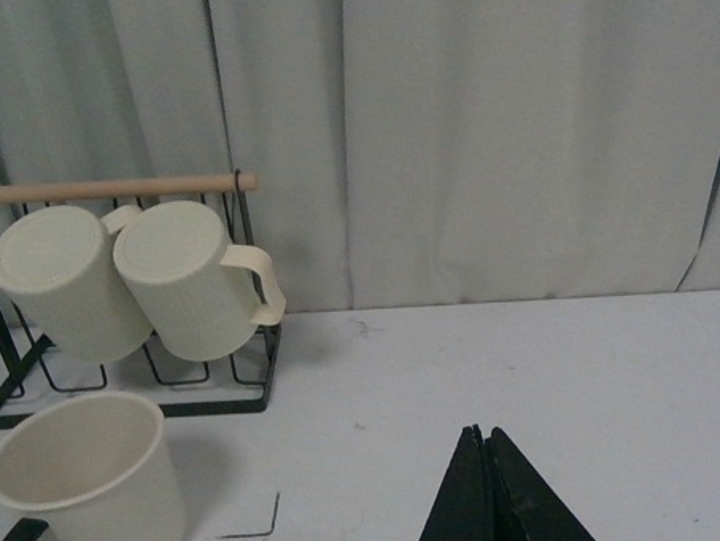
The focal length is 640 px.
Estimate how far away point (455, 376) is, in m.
0.548
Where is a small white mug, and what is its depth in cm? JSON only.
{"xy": [50, 261], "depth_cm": 41.1}
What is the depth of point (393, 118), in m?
0.510
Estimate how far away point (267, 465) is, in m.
0.462
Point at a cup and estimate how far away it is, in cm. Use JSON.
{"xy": [85, 468], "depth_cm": 40.6}
